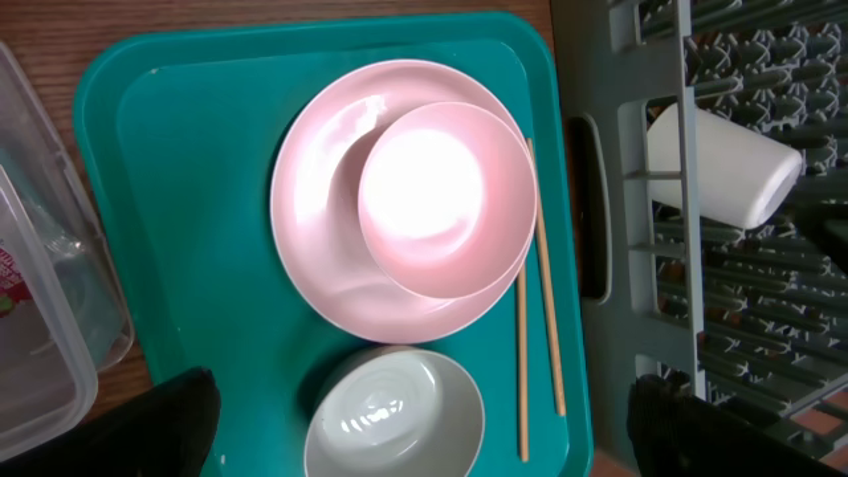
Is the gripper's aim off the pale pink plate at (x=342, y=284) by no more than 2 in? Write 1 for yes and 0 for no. 0
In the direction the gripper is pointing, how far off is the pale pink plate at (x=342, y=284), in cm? 16.9 cm along the approach axis.
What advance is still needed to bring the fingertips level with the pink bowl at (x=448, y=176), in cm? 21.9 cm along the approach axis.
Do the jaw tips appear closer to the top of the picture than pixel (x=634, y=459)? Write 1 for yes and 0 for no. 1.
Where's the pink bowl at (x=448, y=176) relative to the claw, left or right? Right, that's it.
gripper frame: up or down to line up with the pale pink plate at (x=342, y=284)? It's down.
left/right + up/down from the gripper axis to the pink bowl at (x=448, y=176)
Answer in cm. Move the gripper 1.6 cm right and 2.1 cm down.
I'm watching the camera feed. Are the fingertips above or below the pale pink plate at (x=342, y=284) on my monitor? In the image, the fingertips are below the pale pink plate at (x=342, y=284).
